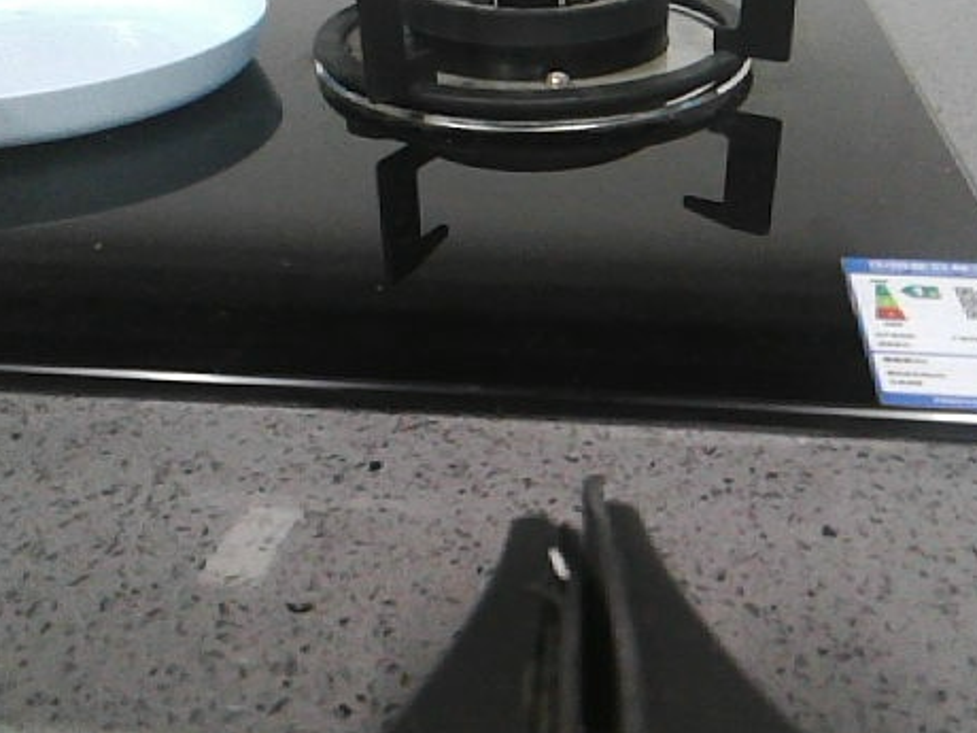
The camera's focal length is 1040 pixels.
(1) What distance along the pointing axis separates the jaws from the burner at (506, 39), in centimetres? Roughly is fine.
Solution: ~29 cm
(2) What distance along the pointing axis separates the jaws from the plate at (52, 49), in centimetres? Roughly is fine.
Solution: ~34 cm
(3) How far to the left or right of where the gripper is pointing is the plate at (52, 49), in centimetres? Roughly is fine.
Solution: Left 21 cm
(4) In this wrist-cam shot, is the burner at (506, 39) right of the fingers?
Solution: No
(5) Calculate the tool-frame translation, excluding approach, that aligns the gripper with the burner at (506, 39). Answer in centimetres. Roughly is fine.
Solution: Left 2 cm, up 3 cm
